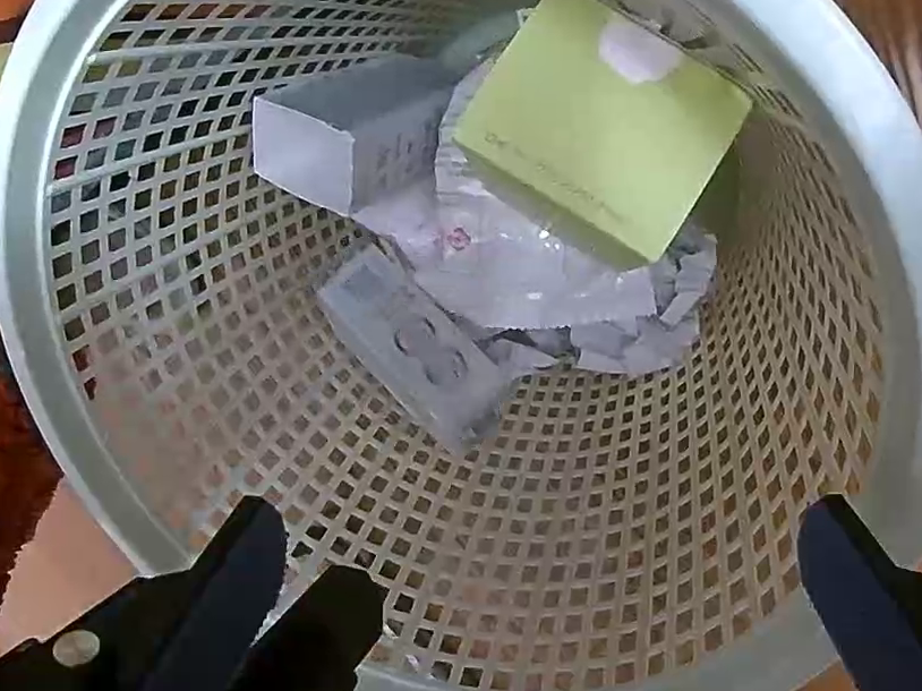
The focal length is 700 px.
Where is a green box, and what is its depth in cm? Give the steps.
Pixel: (604, 135)
Endpoints: (496, 59), (704, 191)
Apparent span = sqrt((704 - 496)^2 + (191 - 59)^2) = 246 px
Physical span: about 5.6 cm
Distance from the camera = focal length * physical span / apparent span = 700 * 5.6 / 246 = 15.9 cm
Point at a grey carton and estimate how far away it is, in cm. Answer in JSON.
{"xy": [423, 350], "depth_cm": 27.0}
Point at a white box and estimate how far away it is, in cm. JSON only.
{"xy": [343, 135], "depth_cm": 21.4}
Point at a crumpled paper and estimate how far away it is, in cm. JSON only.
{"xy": [639, 343], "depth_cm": 27.6}
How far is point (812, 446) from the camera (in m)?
0.170
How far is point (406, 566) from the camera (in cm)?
24.6
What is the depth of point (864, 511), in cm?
13.3
